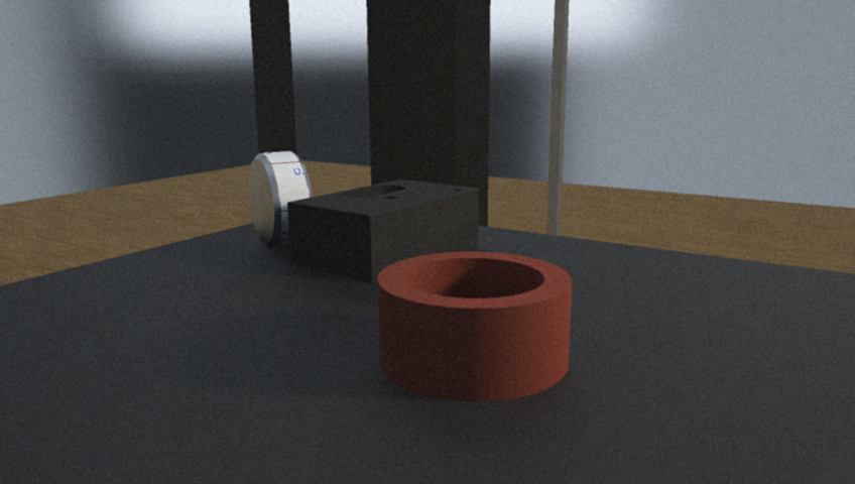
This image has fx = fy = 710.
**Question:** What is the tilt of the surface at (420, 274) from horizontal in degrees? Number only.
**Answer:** 90

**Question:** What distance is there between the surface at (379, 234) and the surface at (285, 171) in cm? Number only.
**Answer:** 12.6

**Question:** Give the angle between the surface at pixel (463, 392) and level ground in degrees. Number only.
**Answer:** 90

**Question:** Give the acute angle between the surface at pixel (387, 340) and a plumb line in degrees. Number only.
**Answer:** 0

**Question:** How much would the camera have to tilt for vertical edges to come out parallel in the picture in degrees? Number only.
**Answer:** 14

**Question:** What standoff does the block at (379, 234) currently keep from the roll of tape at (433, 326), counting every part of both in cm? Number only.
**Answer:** 10.4

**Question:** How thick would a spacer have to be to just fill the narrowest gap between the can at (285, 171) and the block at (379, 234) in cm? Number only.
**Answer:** 1.2

